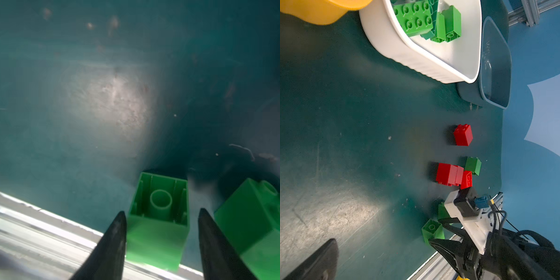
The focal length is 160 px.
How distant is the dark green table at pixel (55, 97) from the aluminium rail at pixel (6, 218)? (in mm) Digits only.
148
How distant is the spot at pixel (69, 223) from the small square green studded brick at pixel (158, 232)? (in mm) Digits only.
112
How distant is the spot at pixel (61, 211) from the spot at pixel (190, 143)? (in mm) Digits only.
128
